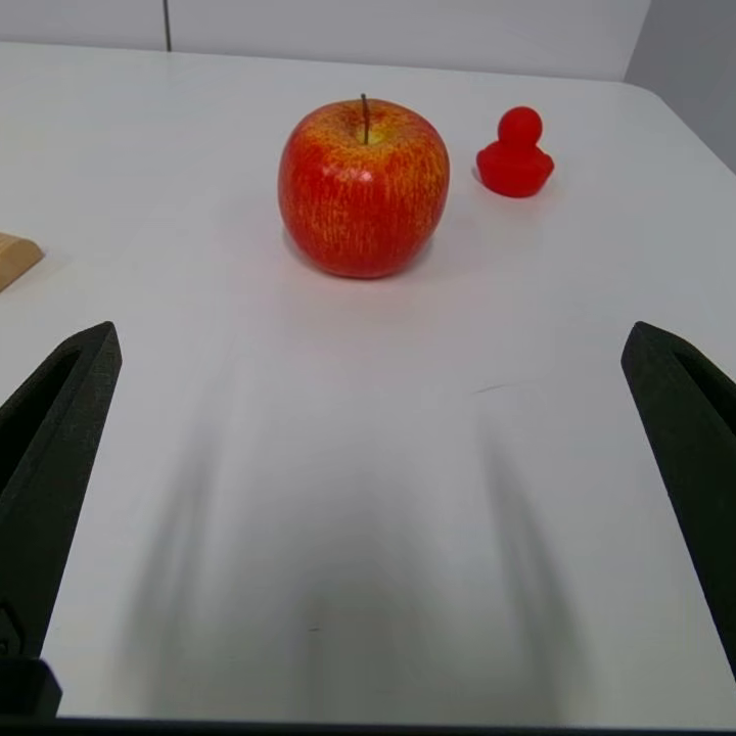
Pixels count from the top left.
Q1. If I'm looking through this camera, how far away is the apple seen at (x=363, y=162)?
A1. 27.7 centimetres

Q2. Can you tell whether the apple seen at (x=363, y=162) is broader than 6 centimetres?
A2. Yes

